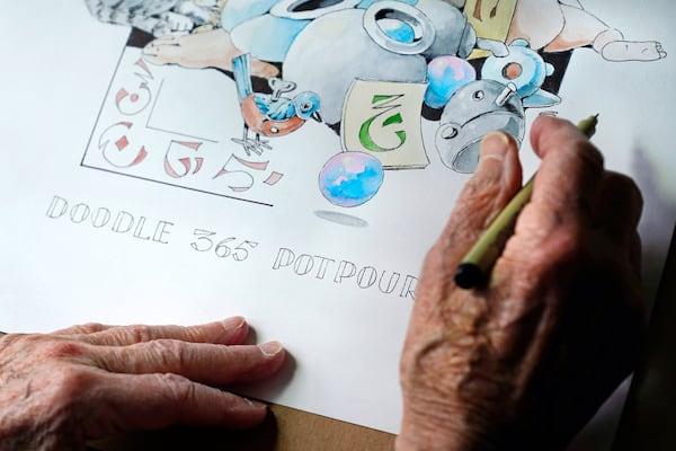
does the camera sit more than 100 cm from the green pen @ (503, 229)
nope
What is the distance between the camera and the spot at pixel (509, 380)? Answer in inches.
About 22.4 in.
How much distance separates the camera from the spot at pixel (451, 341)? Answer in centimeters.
Roughly 58.3 cm.
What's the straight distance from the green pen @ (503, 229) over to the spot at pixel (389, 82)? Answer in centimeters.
Roughly 19.0 cm in a straight line.
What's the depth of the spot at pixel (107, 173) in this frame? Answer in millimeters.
761 mm or so.
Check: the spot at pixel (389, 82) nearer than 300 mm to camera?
nope
